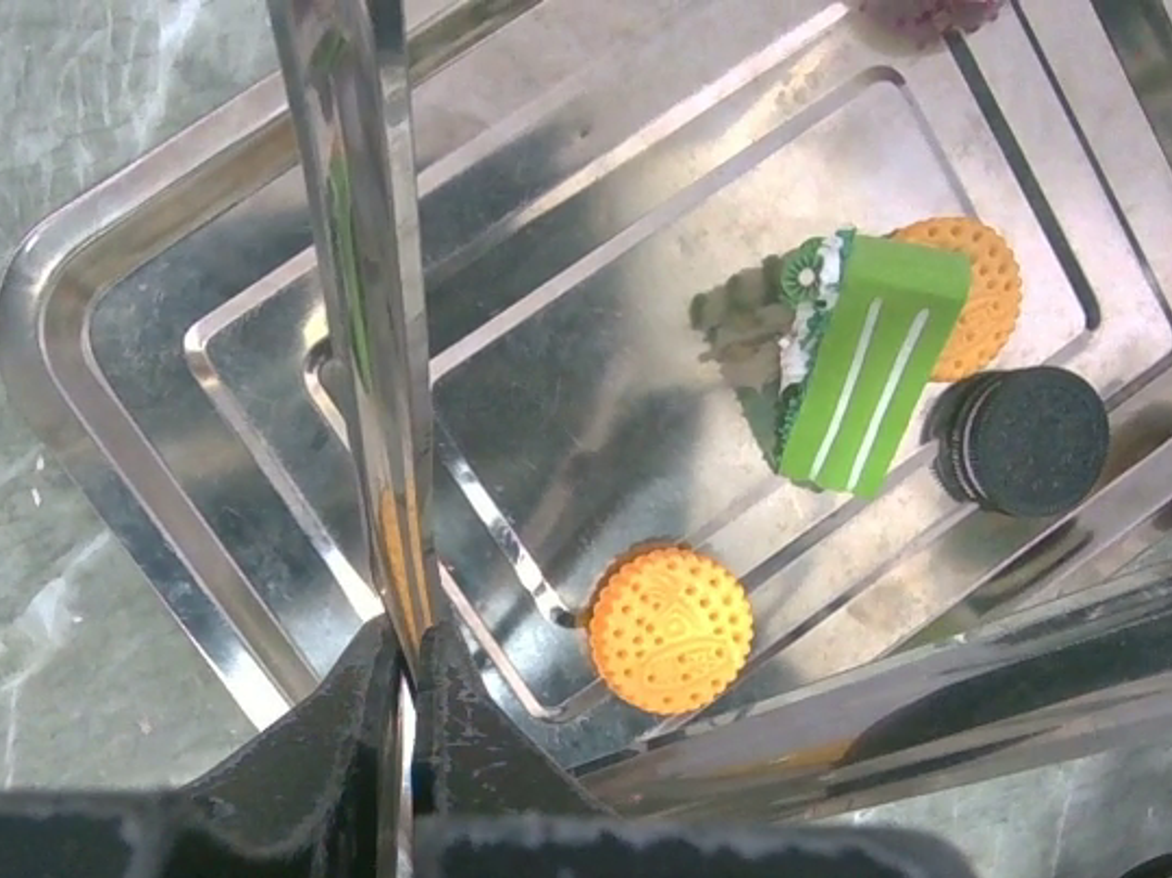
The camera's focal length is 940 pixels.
Q1. Width across the dotted orange biscuit near 670,609, please. Give it in centimeters.
A1. 4.8 centimetres

Q2. Please tell me the depth of the silver tray as seen from the camera. Give it in centimeters.
A2. 27.1 centimetres

Q3. Can you measure the silver tray near 657,140 to the dotted orange biscuit near 670,609? Give it in centimeters.
A3. 13.6 centimetres

Q4. Estimate the camera's range to the dotted orange biscuit near 670,609. Give it in centimeters.
A4. 27.3 centimetres

